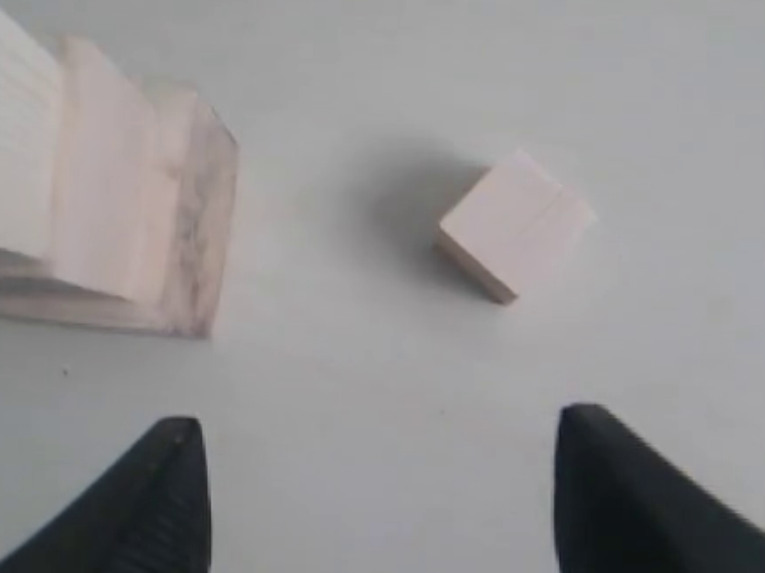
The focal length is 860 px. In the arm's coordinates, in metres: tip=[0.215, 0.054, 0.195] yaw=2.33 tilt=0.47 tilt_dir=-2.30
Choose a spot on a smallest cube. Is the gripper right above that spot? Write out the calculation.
Smallest cube: pixel (519, 220)
Where the gripper would land: (382, 384)
Error right in the image ~ 0.047 m
Error up in the image ~ 0.058 m
Image right, in the arm's axes = (cos(yaw), sin(yaw)) = (cos(2.33), sin(2.33)) = (-0.688, 0.725)
Image up, in the arm's axes = (-sin(yaw), cos(yaw)) = (-0.725, -0.688)
Move = error right * image right + error up * image up = 0.047 * (-0.688, 0.725) + 0.058 * (-0.725, -0.688) = (-0.074, -0.006) m
Goal = tip + move = (0.215, 0.054) + (-0.074, -0.006) = (0.141, 0.048) m
Length of the move = sqrt((-0.074)**2 + (-0.006)**2) = 0.074 m
Lined up (within 0.02 m)? 0.074 >= 0.02, so no
